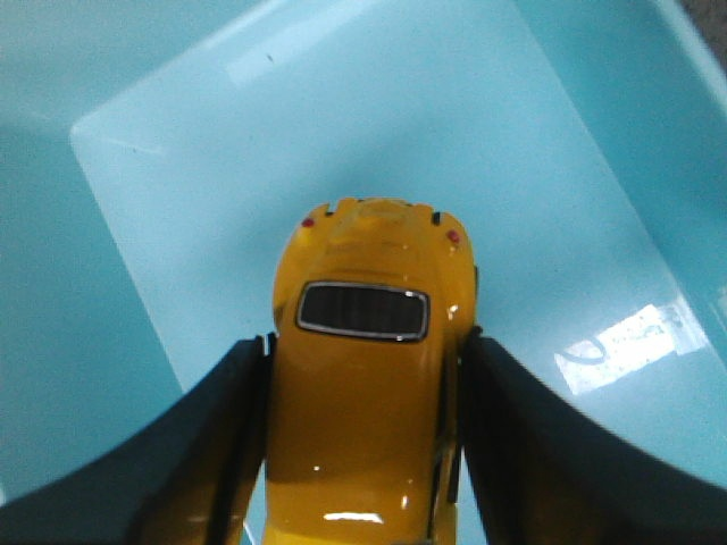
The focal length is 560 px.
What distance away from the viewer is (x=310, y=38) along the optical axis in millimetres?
258

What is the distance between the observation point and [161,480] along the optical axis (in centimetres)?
6.8

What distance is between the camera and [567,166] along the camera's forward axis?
9.15 inches

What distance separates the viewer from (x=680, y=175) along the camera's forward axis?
0.586ft

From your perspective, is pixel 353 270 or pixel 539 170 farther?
pixel 539 170

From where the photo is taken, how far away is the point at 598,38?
0.603 feet

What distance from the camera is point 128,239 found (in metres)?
0.277

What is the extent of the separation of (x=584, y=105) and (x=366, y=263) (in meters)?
0.154

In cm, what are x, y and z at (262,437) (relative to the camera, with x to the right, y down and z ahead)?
(-2.1, 3.9, 11.4)

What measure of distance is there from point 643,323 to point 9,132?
0.924 ft

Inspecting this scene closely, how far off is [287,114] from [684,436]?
0.707ft

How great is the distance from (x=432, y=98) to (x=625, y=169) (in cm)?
8.4

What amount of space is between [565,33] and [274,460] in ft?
0.593

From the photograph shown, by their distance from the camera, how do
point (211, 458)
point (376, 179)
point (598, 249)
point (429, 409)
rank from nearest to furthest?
point (211, 458)
point (429, 409)
point (598, 249)
point (376, 179)

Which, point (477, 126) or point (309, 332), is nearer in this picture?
point (309, 332)

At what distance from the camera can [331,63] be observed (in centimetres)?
25.6

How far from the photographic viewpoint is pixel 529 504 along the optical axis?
0.081 m

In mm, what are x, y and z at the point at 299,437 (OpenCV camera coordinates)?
(-12, 36, 107)

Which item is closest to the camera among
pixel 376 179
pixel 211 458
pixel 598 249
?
pixel 211 458

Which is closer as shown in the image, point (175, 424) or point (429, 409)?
point (175, 424)

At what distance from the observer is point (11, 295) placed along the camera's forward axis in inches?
8.27

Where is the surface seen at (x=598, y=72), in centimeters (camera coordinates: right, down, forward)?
(8.3, -6.2, 19.9)

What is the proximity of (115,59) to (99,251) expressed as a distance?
8.8cm
